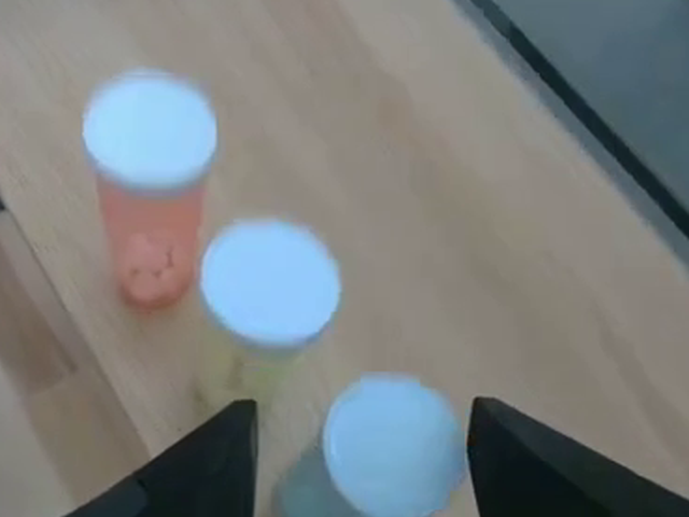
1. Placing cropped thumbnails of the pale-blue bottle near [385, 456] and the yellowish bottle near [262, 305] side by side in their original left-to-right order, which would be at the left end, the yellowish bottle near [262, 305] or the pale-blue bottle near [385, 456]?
The yellowish bottle.
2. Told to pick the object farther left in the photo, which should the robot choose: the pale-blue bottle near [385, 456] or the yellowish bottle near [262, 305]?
The yellowish bottle.
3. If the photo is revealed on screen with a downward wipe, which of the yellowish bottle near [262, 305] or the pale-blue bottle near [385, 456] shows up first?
The yellowish bottle.
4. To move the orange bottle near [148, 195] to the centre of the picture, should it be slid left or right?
Right.
